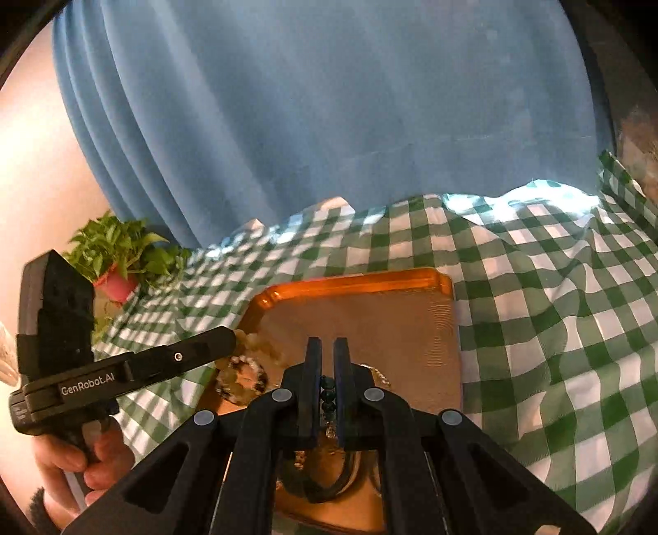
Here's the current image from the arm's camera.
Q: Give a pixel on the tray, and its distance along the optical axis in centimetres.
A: (350, 284), 30cm
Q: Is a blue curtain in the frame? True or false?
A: True
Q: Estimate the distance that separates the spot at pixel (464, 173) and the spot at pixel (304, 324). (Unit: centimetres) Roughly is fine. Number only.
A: 31
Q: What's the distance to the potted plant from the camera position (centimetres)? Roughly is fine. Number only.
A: 48
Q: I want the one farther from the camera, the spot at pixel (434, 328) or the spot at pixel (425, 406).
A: spot at pixel (434, 328)
